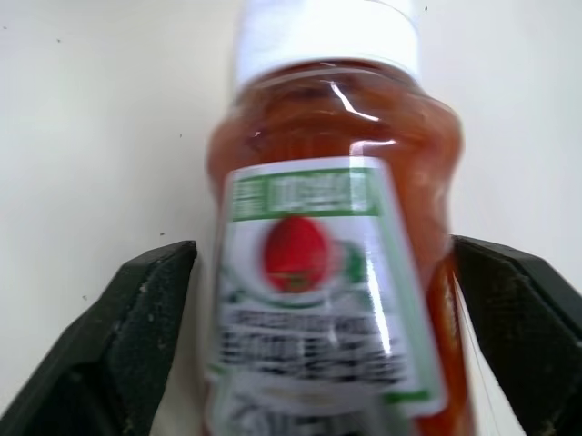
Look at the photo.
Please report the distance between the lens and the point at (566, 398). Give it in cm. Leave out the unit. 6.0
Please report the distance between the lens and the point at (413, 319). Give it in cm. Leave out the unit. 6.9
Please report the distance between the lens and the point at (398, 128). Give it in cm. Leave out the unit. 7.1
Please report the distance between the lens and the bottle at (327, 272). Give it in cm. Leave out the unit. 7.0
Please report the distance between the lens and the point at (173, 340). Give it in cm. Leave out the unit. 8.1
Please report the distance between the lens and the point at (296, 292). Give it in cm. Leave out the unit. 7.0
